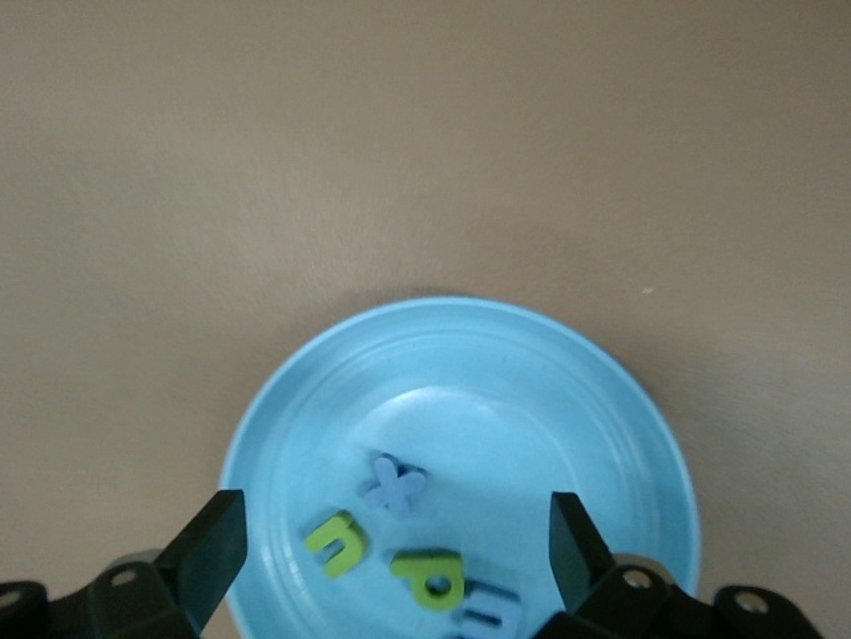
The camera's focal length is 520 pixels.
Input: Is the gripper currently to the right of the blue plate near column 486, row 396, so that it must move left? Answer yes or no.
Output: No
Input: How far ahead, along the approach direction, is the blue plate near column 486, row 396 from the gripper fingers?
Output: 6.9 centimeters
